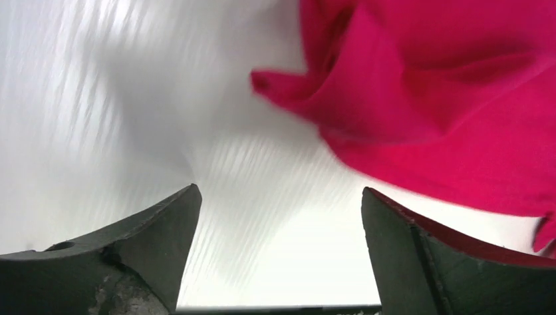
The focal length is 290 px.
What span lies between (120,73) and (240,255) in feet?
0.442

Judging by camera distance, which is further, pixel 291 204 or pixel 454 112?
pixel 291 204

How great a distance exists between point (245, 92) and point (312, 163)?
0.063 metres

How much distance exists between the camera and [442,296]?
74mm

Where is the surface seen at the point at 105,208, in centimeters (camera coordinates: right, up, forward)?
(-9.1, -2.7, 15.1)

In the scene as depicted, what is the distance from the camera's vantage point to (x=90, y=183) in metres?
0.142

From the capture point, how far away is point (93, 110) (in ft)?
0.418

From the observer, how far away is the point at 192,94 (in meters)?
0.137

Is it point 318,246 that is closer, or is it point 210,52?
point 210,52

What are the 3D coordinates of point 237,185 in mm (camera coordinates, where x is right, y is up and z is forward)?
(-24, -17, 170)

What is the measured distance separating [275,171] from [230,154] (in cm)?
3.0

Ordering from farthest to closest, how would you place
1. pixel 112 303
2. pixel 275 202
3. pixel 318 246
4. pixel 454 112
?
pixel 318 246 → pixel 275 202 → pixel 454 112 → pixel 112 303

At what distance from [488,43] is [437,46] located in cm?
3.8

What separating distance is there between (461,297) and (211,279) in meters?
0.170

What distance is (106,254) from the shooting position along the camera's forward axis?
0.229ft

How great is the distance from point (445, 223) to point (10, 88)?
31.4 cm

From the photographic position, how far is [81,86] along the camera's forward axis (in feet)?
0.399

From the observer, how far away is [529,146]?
0.782 feet

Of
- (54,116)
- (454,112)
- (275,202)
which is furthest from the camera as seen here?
(275,202)

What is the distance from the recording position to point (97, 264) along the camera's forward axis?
0.216ft

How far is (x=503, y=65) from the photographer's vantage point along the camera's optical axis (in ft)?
0.497

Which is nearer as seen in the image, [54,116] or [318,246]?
[54,116]

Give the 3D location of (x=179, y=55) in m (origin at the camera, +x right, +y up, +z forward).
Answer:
(-0.043, 0.045, 0.128)
